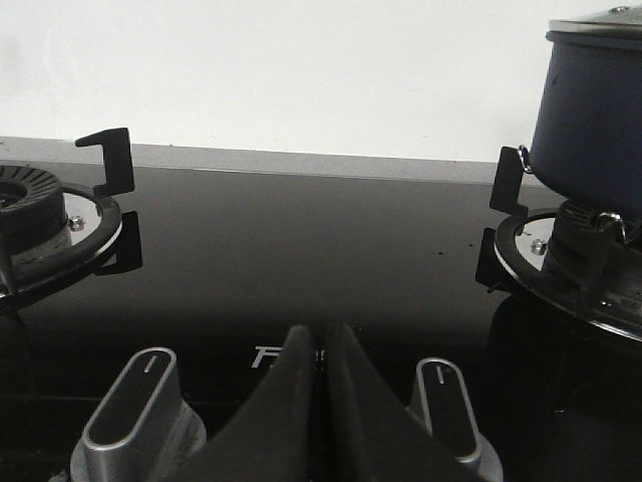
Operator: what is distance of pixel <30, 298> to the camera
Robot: Pixel <30, 298> appears at a camera distance of 28 cm.
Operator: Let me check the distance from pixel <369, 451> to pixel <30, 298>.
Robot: The straight-line distance between pixel <369, 451> and pixel <30, 298> is 27 cm.
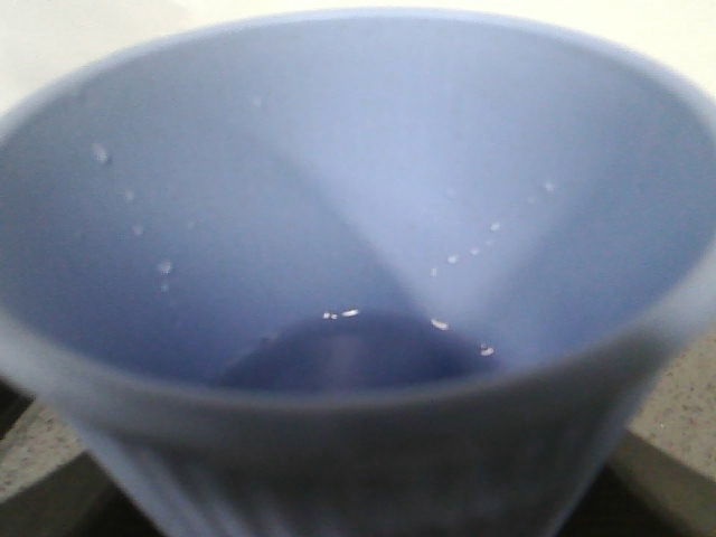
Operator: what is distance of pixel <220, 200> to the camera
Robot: Pixel <220, 200> appears at a camera distance of 11 cm.
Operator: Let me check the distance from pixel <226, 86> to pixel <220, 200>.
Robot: The straight-line distance between pixel <226, 86> and pixel <220, 200> is 2 cm.
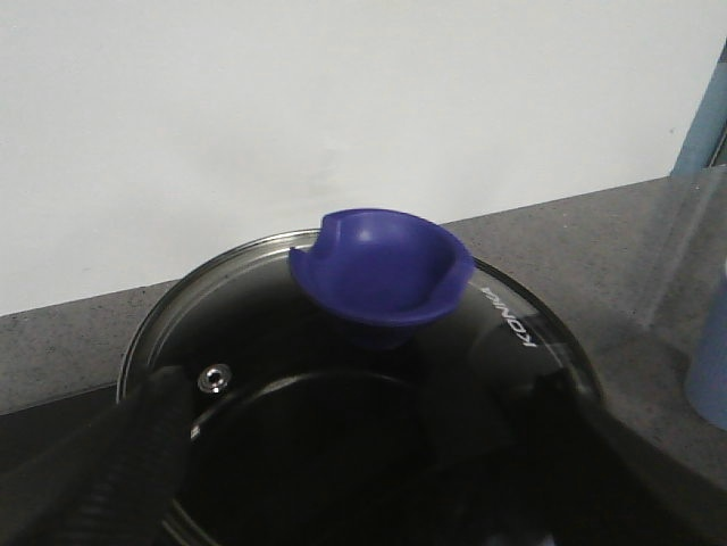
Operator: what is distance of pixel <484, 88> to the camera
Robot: Pixel <484, 88> appears at a camera distance of 50 cm.
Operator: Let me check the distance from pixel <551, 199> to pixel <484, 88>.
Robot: The straight-line distance between pixel <551, 199> and pixel <484, 88> is 20 cm.
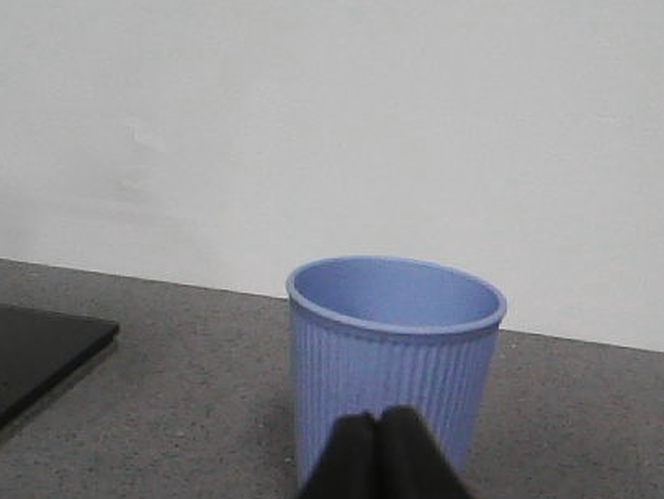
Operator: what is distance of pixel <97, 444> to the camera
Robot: Pixel <97, 444> appears at a camera distance of 38 cm.
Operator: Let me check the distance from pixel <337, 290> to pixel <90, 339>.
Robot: The straight-line distance between pixel <337, 290> and pixel <90, 339> is 21 cm.
